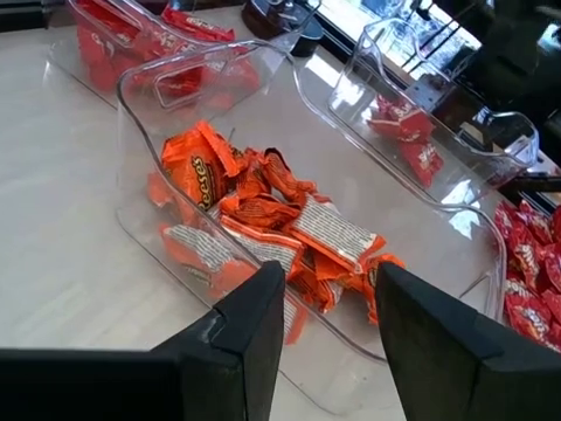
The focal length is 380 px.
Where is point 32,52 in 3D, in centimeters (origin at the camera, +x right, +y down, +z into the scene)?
(-22.0, -14.0, 33.5)

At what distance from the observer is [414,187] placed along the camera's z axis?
484mm

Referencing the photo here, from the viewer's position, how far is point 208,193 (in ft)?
0.93

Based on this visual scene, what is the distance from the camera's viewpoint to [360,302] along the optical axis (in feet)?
1.06

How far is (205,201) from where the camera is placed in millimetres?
283

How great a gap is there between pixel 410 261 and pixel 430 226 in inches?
3.13

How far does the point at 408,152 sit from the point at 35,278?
41.7cm

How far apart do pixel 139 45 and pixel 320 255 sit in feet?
0.68

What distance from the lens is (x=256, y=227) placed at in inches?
11.20

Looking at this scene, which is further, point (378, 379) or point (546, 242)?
point (546, 242)

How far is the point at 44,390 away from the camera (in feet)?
0.12

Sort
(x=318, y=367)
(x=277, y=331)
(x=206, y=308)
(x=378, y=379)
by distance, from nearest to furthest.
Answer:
(x=277, y=331), (x=378, y=379), (x=318, y=367), (x=206, y=308)

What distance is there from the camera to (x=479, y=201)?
54.0cm

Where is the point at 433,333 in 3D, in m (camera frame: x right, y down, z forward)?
(0.028, 0.022, 0.068)

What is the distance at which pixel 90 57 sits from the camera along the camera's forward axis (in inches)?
12.57

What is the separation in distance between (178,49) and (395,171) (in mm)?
321

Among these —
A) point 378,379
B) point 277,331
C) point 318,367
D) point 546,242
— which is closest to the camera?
point 277,331

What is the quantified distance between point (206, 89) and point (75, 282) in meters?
0.17

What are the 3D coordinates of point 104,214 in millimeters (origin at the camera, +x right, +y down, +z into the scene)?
(-126, 3, 271)

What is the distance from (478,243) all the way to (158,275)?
393 millimetres

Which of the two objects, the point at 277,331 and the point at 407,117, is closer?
the point at 277,331

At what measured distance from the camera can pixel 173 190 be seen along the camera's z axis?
0.681ft

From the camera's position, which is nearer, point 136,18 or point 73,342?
point 73,342
